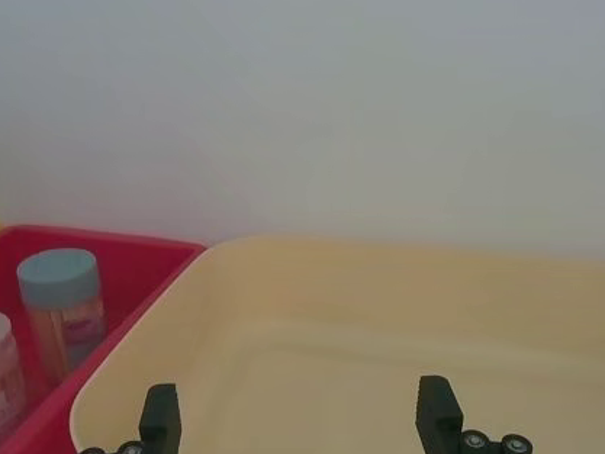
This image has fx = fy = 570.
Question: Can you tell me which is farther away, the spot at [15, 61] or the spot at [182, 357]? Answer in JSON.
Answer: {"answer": "spot at [15, 61]"}

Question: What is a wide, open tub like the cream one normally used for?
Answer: Holding or sorting items

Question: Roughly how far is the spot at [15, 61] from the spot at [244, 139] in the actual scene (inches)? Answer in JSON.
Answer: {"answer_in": 7.3}

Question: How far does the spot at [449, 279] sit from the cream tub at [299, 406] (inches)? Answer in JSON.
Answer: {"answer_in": 5.3}

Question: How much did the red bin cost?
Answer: Can't tell from the photo

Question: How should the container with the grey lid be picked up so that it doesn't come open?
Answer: Grip its body, not the lid

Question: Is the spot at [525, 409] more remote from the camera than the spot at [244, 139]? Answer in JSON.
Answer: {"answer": false}

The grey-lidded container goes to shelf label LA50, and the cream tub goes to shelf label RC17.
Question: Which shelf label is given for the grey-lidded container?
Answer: The grey-lidded container goes to shelf label LA50.

